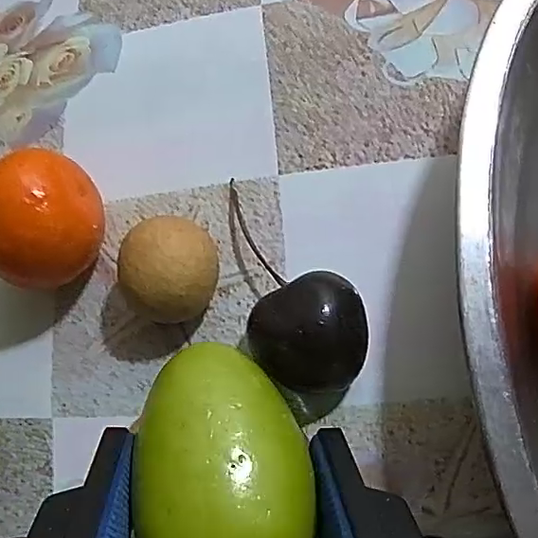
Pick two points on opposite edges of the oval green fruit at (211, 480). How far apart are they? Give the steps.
Actual size: about 3.3 cm
Edges: (133, 480), (313, 480)
Size in pixels = 313 - 133 = 180 px
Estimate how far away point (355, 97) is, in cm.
15.1
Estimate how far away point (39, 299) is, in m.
0.164
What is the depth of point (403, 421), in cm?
12.9
